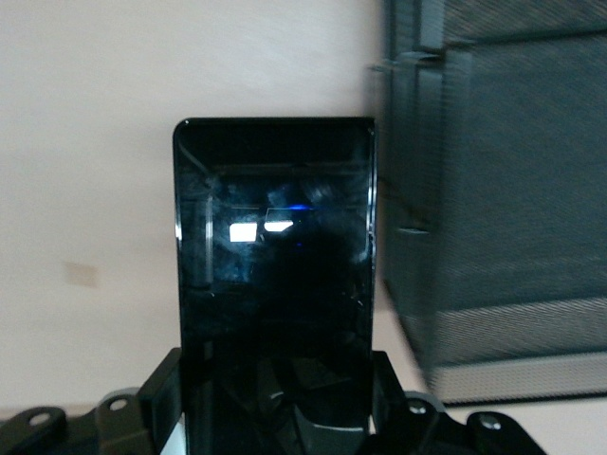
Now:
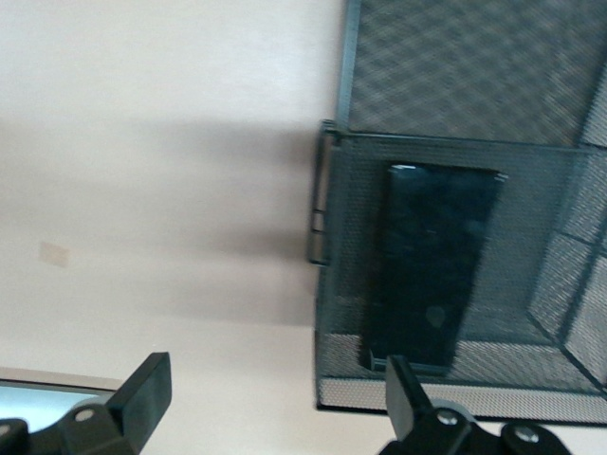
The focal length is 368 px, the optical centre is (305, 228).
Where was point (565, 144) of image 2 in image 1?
out of view
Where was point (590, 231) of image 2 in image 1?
out of view
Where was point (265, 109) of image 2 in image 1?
[297, 63]
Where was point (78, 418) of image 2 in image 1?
on the gripper
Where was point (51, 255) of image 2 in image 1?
[79, 275]
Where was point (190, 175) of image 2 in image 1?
hidden
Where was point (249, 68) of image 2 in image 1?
[273, 15]
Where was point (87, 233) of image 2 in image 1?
[114, 244]
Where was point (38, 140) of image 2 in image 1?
[41, 146]
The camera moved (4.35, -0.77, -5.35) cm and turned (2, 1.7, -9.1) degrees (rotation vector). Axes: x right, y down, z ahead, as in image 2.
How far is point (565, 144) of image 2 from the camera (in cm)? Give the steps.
In image 1: out of view, so can't triangulate
Depth ~ 35.6 cm
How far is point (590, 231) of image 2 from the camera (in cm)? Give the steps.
In image 1: out of view, so can't triangulate
Depth ~ 33.4 cm
